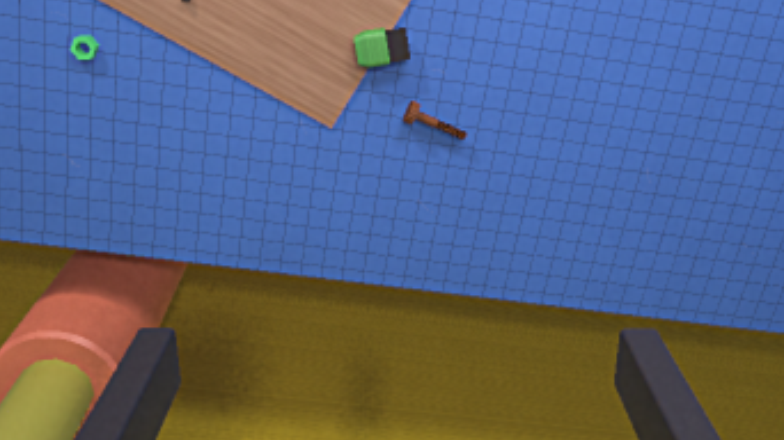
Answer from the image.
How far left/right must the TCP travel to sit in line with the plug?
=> Left: 0.9 cm
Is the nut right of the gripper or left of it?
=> Left
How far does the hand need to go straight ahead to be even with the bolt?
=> About 29.7 cm
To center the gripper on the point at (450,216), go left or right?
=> Right
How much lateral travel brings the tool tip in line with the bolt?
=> Right: 2.0 cm
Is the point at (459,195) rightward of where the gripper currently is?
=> Yes
